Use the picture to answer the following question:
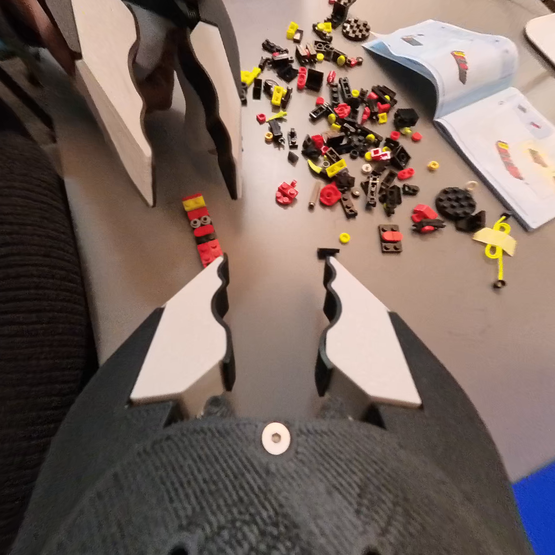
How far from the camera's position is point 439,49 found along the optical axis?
0.748 feet

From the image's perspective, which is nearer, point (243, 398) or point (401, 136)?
point (243, 398)

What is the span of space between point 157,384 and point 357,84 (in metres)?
0.313

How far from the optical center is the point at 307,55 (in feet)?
0.788

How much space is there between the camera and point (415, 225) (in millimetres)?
194

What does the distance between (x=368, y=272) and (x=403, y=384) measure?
0.131 meters

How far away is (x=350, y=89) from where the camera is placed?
0.230m

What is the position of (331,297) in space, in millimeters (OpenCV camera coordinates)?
(24, 9, 102)

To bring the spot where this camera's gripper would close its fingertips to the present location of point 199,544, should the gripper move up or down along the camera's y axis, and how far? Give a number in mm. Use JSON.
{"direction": "down", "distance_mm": 57}

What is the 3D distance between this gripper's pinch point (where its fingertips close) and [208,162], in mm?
121

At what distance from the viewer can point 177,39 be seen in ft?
0.502

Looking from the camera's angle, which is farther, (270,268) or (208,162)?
(208,162)

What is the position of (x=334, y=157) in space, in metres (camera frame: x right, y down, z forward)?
(0.050, -0.106, 0.206)

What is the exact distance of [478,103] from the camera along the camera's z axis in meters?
0.236

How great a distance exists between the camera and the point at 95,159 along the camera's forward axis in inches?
7.99

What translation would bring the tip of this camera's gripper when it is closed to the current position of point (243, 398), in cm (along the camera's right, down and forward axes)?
(-2.3, 9.6, 0.4)

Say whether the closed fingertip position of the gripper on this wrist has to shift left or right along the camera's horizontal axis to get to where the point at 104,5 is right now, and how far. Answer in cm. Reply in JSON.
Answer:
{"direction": "left", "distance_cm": 8.1}

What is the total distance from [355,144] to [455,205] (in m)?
0.102

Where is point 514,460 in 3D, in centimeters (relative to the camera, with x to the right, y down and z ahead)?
(15.6, 12.0, 15.4)

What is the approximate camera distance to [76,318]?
0.153m

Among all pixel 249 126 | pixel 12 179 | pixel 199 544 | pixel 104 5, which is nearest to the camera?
pixel 199 544

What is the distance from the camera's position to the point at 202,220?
18.3cm

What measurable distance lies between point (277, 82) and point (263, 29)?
0.265ft

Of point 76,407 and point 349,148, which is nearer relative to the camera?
point 76,407

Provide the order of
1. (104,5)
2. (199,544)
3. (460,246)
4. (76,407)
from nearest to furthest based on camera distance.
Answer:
(199,544), (76,407), (104,5), (460,246)

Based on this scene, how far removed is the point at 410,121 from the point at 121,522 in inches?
11.88

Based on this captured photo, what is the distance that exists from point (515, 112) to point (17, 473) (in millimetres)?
467
